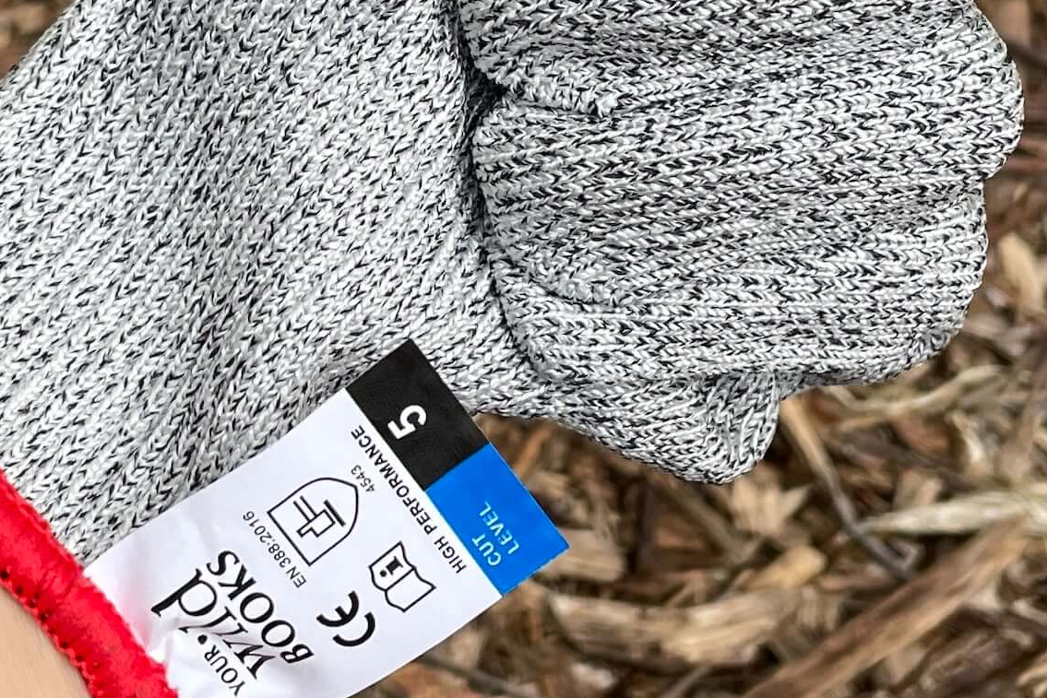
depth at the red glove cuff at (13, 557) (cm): 29
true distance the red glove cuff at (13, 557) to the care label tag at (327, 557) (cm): 3
